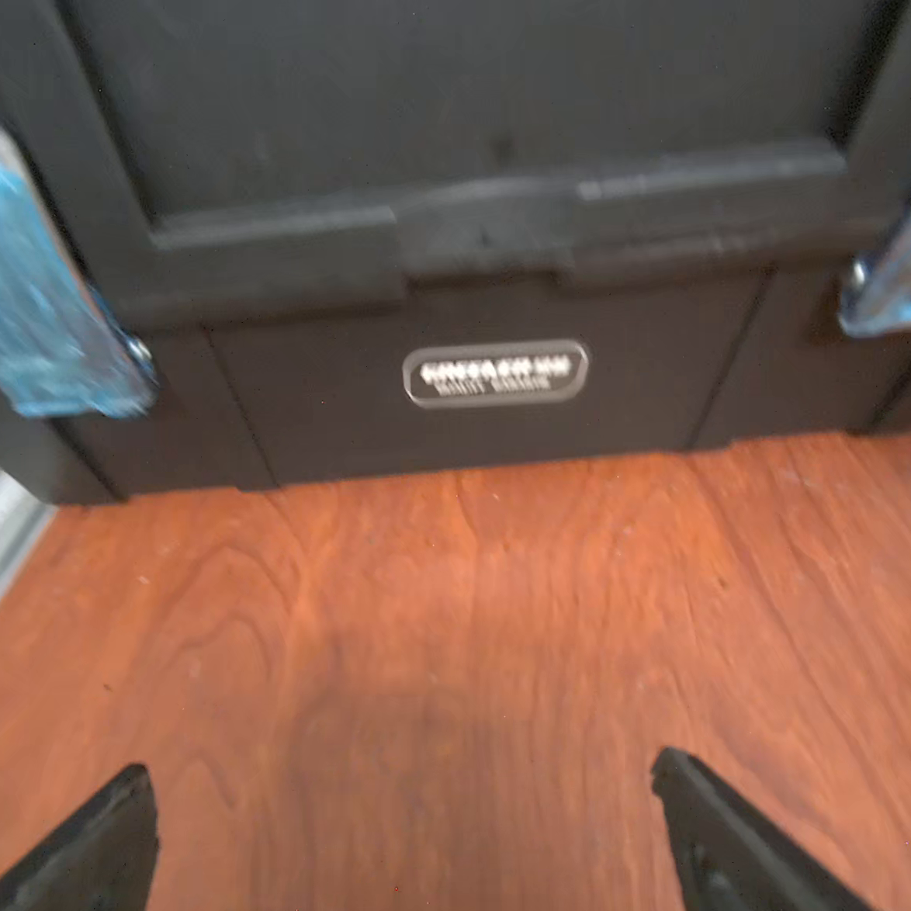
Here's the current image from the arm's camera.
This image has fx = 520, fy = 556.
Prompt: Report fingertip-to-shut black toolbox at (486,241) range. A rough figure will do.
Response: 113 mm

